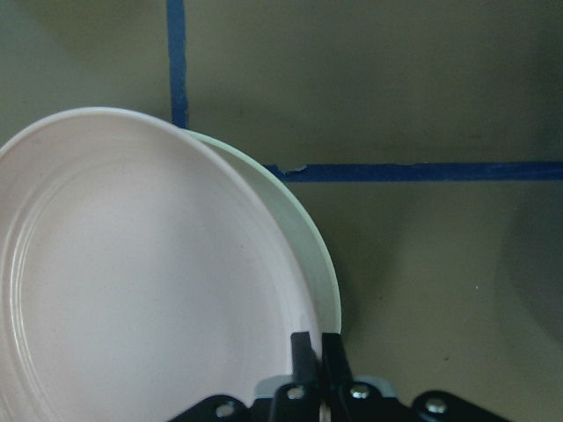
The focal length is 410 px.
Operator: Say the depth of the surface at (242, 126). A rough figure will do. Tell me briefly.
Robot: 22 centimetres from the camera.
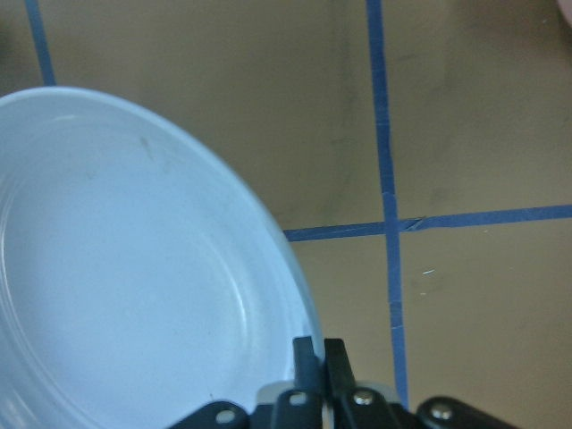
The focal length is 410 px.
Operator: Say the depth of the surface at (164, 247). A rough figure will do. Tell me briefly.
Robot: 18 centimetres from the camera.
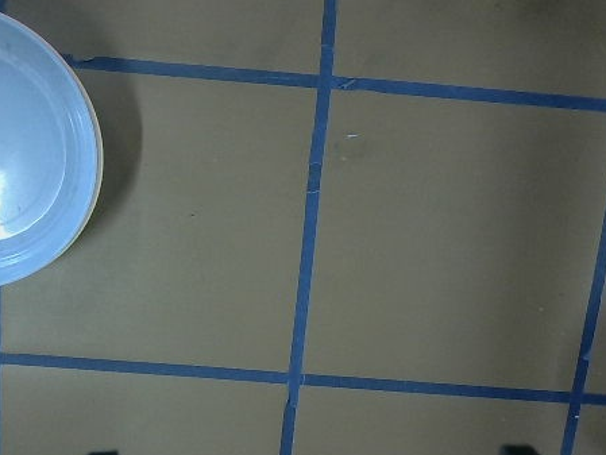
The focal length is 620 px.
Operator: Say the depth of the surface at (366, 209). A rough figure will do. Tell me briefly.
Robot: 50 centimetres from the camera.
